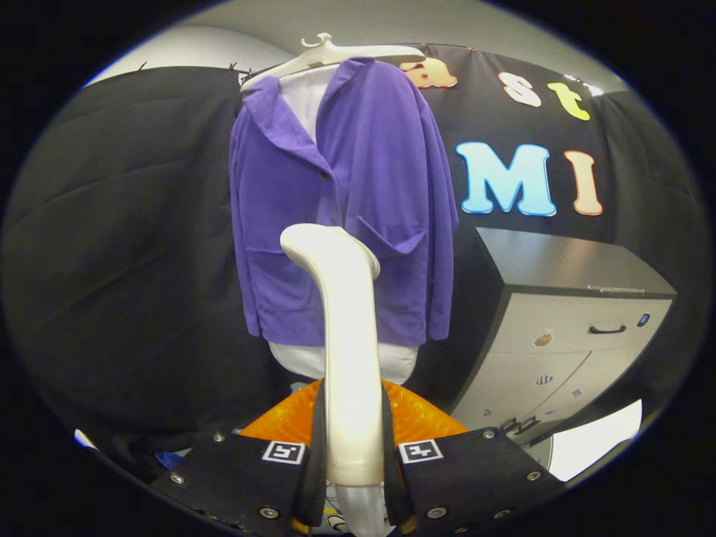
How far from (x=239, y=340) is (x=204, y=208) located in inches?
25.63

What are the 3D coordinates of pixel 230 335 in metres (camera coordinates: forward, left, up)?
(0.898, 0.537, -0.323)

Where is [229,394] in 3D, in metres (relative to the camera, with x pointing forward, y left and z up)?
(0.861, 0.588, -0.658)

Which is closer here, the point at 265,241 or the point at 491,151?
the point at 265,241

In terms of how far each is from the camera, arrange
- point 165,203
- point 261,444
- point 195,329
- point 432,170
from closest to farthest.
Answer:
point 261,444 < point 432,170 < point 165,203 < point 195,329

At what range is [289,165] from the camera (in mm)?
339

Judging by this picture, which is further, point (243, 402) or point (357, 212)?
point (243, 402)

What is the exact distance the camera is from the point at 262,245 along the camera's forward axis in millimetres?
403

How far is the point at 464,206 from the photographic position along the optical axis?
2.492 ft

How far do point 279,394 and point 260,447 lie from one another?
51.72 inches

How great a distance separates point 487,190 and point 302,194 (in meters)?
0.664

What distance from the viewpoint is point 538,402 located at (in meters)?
0.404

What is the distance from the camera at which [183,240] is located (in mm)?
731

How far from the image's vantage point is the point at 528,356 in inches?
13.57

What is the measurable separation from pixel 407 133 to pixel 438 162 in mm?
65

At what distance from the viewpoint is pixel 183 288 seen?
28.87 inches

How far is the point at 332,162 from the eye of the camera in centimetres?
32.6

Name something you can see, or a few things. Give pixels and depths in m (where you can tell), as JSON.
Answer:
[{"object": "grey drawer cabinet", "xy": [576, 313]}, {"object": "pale hanger", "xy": [333, 56]}, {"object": "purple cardigan", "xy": [344, 201], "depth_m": 0.334}, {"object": "garment steamer", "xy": [348, 343], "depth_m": 0.122}]
